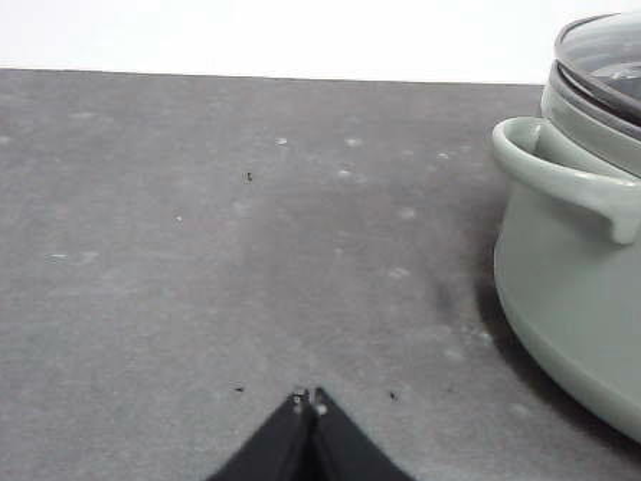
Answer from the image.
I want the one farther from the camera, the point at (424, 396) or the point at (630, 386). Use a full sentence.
Measured from the camera, the farther of the point at (424, 396) and the point at (630, 386) is the point at (424, 396).
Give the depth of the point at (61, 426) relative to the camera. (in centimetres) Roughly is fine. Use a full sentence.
The camera sees the point at (61, 426) at a depth of 28 cm.
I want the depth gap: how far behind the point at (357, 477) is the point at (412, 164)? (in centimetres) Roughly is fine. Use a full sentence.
The point at (412, 164) is farther from the camera than the point at (357, 477) by 46 cm.
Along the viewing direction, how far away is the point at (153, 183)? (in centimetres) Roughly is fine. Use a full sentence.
The point at (153, 183) appears at a camera distance of 49 cm.
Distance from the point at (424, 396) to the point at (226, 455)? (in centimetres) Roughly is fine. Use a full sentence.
The direct distance between the point at (226, 455) and the point at (424, 396) works out to 10 cm.
